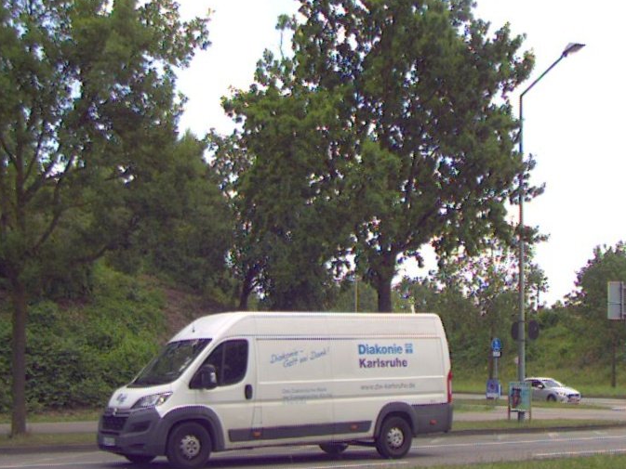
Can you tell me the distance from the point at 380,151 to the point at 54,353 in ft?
41.2

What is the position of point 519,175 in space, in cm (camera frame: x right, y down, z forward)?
(550, -146, 2544)

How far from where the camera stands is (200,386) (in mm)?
14272

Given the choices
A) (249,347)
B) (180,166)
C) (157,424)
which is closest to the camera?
(157,424)

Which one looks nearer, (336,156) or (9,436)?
(9,436)

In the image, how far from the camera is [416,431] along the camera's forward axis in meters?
16.4

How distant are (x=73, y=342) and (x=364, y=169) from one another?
11.4 metres

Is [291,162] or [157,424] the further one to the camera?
[291,162]

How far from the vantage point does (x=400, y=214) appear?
24012mm

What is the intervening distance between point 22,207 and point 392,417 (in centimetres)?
865

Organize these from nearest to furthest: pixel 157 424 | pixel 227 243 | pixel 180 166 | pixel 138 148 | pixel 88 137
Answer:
pixel 157 424, pixel 88 137, pixel 180 166, pixel 138 148, pixel 227 243

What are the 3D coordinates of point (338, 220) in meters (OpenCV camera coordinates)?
(0.68, -0.36, 26.82)

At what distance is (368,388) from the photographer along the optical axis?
52.0 ft

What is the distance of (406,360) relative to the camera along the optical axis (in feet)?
53.8

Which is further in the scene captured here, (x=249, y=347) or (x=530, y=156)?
(x=530, y=156)

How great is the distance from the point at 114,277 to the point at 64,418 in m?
13.0

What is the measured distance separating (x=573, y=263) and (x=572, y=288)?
2.30 metres

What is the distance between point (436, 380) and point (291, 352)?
3174 millimetres

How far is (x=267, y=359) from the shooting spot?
15.0 metres

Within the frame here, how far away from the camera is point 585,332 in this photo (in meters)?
71.8

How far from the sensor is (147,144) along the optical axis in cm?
2074

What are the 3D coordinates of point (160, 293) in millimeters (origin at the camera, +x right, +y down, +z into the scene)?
(-5888, 2173, 34835)

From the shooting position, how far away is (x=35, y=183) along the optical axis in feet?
70.7
